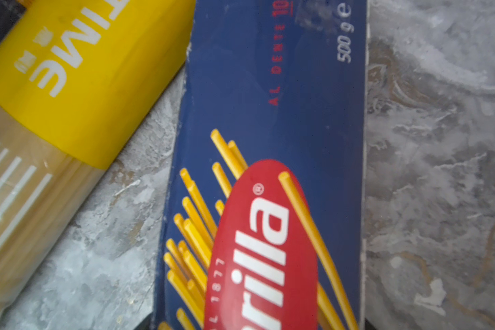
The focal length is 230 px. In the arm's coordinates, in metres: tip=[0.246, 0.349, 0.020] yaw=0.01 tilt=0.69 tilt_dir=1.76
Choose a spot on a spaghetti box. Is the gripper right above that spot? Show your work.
Spaghetti box: at (269, 100)
Spot straight below the gripper: (249, 324)
Offset right in the picture ≈ 0.012 m
Offset up in the picture ≈ 0.074 m
Picture right, in the arm's axes = (cos(yaw), sin(yaw)) = (cos(0.01), sin(0.01)) = (1.000, 0.010)
Picture up, in the arm's axes = (-sin(yaw), cos(yaw)) = (-0.010, 1.000)
Move = offset right × picture right + offset up × picture up = 0.012 × (1.000, 0.010) + 0.074 × (-0.010, 1.000) = (0.011, 0.074) m
Target = tip + move = (0.246, 0.349) + (0.011, 0.074) = (0.257, 0.423) m
Distance to move = √(0.011² + 0.074²) = 0.075 m
Lined up (within 0.02 m)? 0.075 ≥ 0.02, so no
